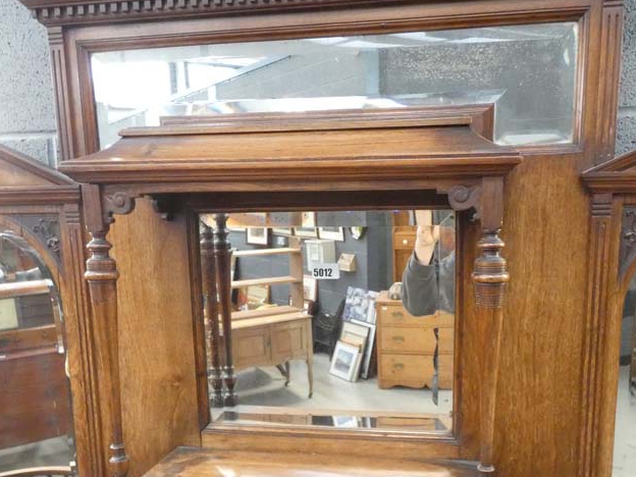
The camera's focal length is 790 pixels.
Question: Which object has the greater depth, the bevelled mirror glass located at (353,80) or the turned wooden column located at (490,325)?
(A) the bevelled mirror glass (B) the turned wooden column
Answer: (A) the bevelled mirror glass

Question: How far is the turned wooden column located at (490,325) from the wooden side panel located at (541,345)?
(A) 4.9 inches (B) 26.6 inches (C) 8.7 inches (D) 15.2 inches
Answer: (C) 8.7 inches

Question: How far back from the lens is the wooden side panel located at (541,345)?
(A) 73.6 inches (B) 30.2 inches (C) 19.3 inches (D) 47.1 inches
Answer: (D) 47.1 inches

Question: Depth of the surface at (1,195) from the viewer?
(A) 51.0 inches (B) 88.0 inches (C) 151.8 inches
Answer: (A) 51.0 inches

Question: Would you say the surface at (362,78) lies more than 62 inches from where the camera is?
(A) Yes (B) No
Answer: (B) No

